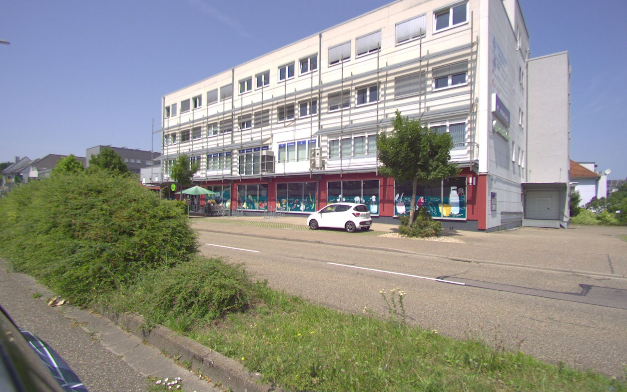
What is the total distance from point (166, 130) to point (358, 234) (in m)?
33.0

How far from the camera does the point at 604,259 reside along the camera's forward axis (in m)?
9.29

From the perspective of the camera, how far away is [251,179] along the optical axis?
98.1ft

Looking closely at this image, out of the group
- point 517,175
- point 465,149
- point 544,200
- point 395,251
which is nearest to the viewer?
point 395,251

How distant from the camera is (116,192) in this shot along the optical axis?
562 cm

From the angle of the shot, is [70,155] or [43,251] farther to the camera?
[70,155]

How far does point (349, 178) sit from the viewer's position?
23064mm

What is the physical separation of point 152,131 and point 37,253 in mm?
38383

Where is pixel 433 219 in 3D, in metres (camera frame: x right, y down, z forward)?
(5.78, 1.08, 15.09)

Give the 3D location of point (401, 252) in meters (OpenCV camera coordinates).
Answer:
(3.14, 1.89, 11.00)

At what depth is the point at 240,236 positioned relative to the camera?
16251 mm

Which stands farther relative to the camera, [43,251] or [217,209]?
[217,209]

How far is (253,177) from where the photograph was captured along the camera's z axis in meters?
28.1

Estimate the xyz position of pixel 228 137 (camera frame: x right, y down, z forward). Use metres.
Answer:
(-7.98, -5.51, 32.31)

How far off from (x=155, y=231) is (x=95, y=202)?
1.17 m

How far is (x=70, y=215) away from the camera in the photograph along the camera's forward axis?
5242 millimetres

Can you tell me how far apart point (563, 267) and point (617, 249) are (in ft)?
17.8

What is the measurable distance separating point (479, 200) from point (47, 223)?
18.4 m

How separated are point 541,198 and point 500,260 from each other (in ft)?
80.3

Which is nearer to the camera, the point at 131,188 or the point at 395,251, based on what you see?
the point at 131,188

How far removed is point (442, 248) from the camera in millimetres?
11608

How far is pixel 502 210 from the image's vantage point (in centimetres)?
2090

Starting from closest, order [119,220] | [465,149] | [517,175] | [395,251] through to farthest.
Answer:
1. [119,220]
2. [395,251]
3. [465,149]
4. [517,175]
